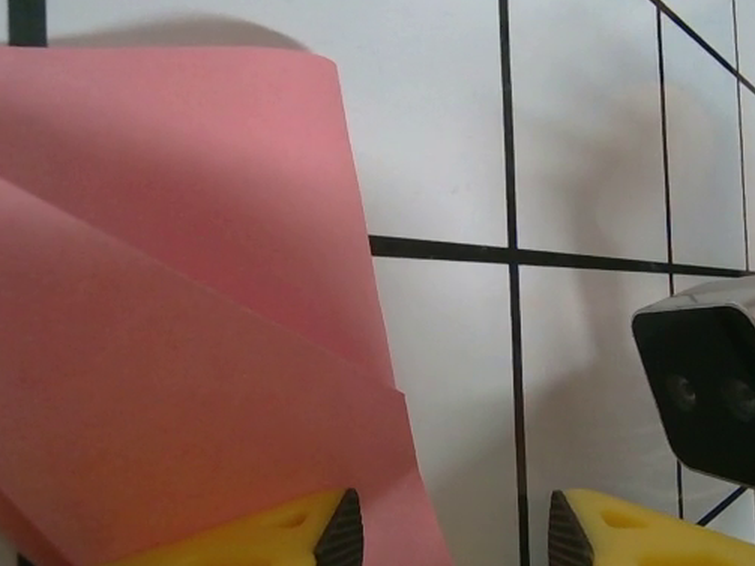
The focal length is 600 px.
**Question:** Which side would I find the paper at (159, 392) on relative to my fingers, left or right?
**Answer:** Left.

**Question:** Give me the range from the camera to the paper at (159, 392). Use centimeters.
**Answer:** 7.5 cm.

